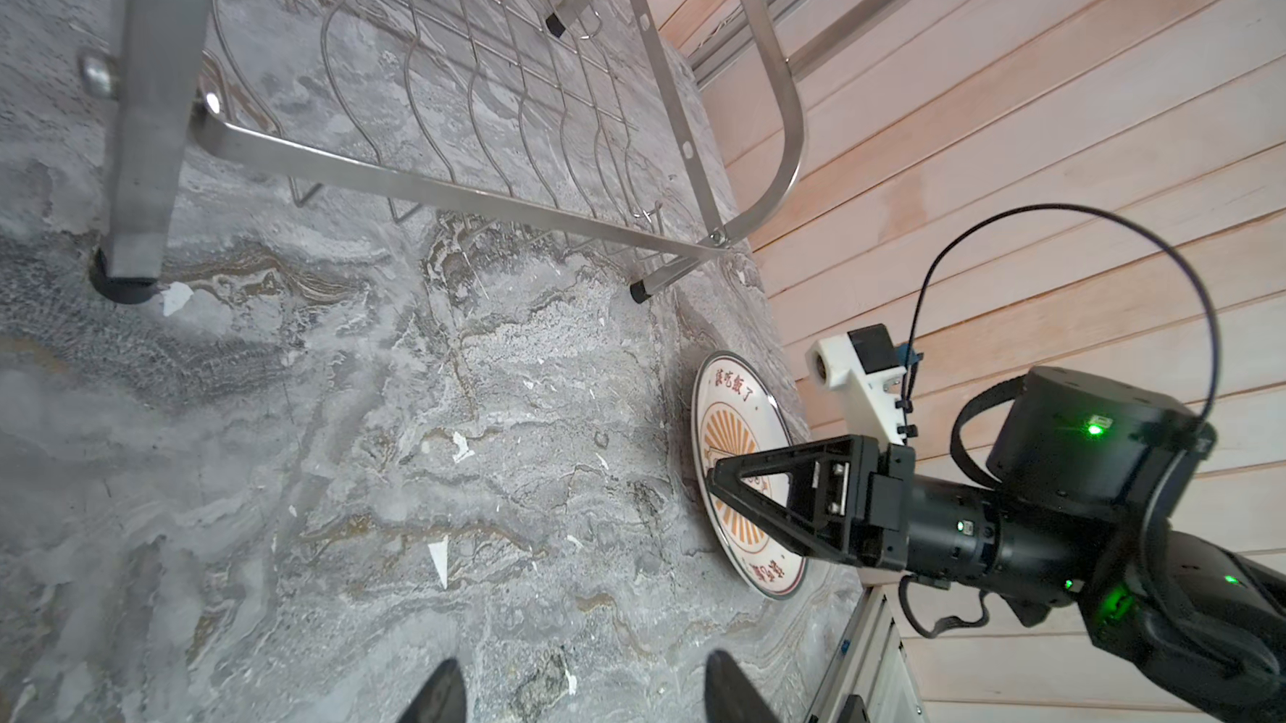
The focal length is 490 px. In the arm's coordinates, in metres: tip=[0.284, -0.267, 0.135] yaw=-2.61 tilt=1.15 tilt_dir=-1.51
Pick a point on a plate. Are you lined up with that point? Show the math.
Plate: pixel (737, 418)
Spot straight below the gripper: (342, 676)
Error right in the image ≈ 0.302 m
Error up in the image ≈ 0.191 m
Image right, in the arm's axes = (cos(yaw), sin(yaw)) = (cos(-2.61), sin(-2.61)) = (-0.862, -0.507)
Image up, in the arm's axes = (-sin(yaw), cos(yaw)) = (0.507, -0.862)
Move = error right × image right + error up × image up = 0.302 × (-0.862, -0.507) + 0.191 × (0.507, -0.862) = (-0.163, -0.318) m
New position = tip + move = (0.284, -0.267) + (-0.163, -0.318) = (0.121, -0.585) m
Length of the move = √((-0.163)² + (-0.318)²) = 0.357 m
Lined up (within 0.02 m)? 0.357 ≥ 0.02, so no
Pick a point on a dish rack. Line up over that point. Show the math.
Dish rack: pixel (534, 164)
Spot straight below the gripper: (342, 676)
Error right in the image ≈ 0.054 m
Error up in the image ≈ 0.281 m
Image right, in the arm's axes = (cos(yaw), sin(yaw)) = (cos(-2.61), sin(-2.61)) = (-0.862, -0.507)
Image up, in the arm's axes = (-sin(yaw), cos(yaw)) = (0.507, -0.862)
Move = error right × image right + error up × image up = 0.054 × (-0.862, -0.507) + 0.281 × (0.507, -0.862) = (0.096, -0.270) m
New position = tip + move = (0.284, -0.267) + (0.096, -0.270) = (0.380, -0.537) m
Length of the move = √(0.096² + (-0.270)²) = 0.287 m
Lined up to begin with (within 0.02 m)? 0.287 ≥ 0.02, so no
